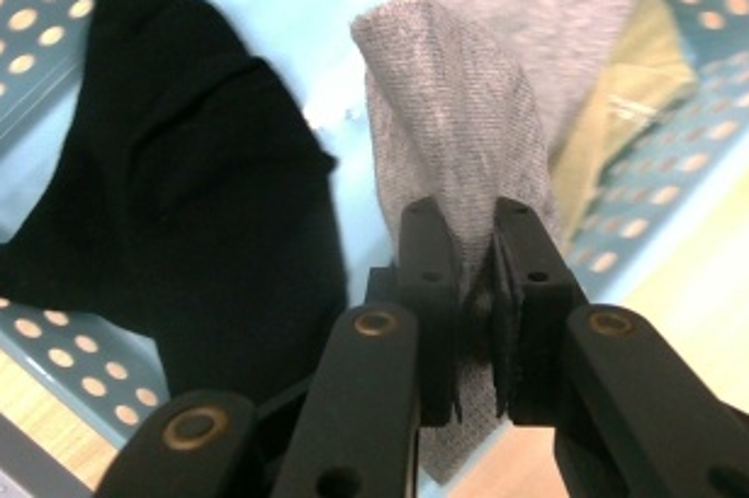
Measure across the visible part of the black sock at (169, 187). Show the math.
True span: about 12.1 cm
Edge pixels: (65, 136), (344, 274)
Span in the image = sqrt((344 - 65)^2 + (274 - 136)^2) = 311 px
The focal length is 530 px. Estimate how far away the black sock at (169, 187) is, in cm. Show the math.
Distance from the camera = focal length * true span / span in the image = 530 * 12.1 / 311 = 20.6 cm
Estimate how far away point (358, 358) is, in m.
0.066
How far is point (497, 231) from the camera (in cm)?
10.2
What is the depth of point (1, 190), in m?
0.211
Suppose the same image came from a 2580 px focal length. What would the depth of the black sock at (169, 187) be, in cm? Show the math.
Distance from the camera = focal length * true span / span in the image = 2580 * 12.1 / 311 = 100.4 cm
